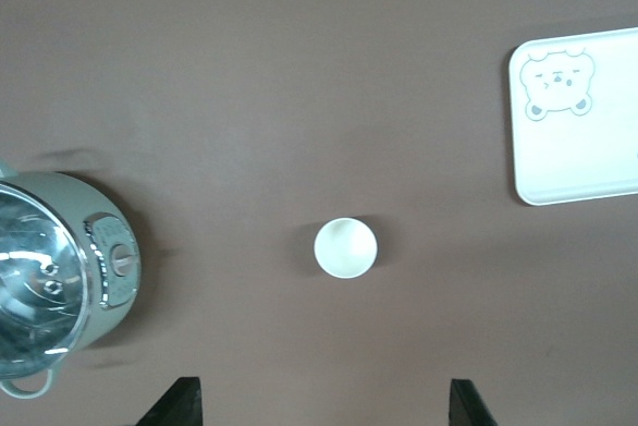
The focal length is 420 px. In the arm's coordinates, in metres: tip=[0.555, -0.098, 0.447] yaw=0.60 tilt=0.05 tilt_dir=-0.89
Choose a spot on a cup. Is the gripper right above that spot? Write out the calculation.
Cup: at (344, 243)
Where the gripper would land: (343, 246)
Offset right in the picture ~ 0.002 m
Offset up in the picture ~ 0.005 m
Picture right, in the arm's axes = (cos(yaw), sin(yaw)) = (cos(0.60), sin(0.60)) = (0.825, 0.565)
Picture up, in the arm's axes = (-sin(yaw), cos(yaw)) = (-0.565, 0.825)
Move = offset right * picture right + offset up * picture up = 0.002 * (0.825, 0.565) + 0.005 * (-0.565, 0.825) = (-0.001, 0.005) m
Target = tip + move = (0.555, -0.098) + (-0.001, 0.005) = (0.554, -0.093) m
Length of the move = sqrt((-0.001)**2 + 0.005**2) = 0.005 m
Lined up (within 0.02 m)? 0.005 < 0.02, so yes
